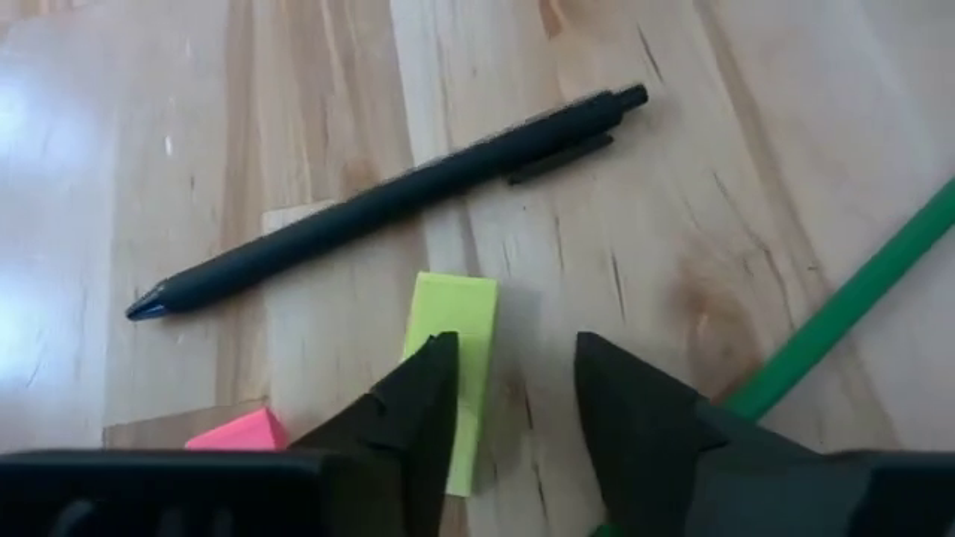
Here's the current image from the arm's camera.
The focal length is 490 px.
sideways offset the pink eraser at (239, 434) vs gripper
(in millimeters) 66mm to the left
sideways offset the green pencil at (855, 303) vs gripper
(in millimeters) 77mm to the right
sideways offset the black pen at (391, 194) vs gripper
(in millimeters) 33mm to the left
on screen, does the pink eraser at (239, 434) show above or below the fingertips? below
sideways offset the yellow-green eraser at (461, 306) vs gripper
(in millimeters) 15mm to the left
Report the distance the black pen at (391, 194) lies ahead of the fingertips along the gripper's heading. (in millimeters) about 26mm
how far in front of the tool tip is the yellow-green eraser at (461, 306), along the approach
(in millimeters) about 6mm
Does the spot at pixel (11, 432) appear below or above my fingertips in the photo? below
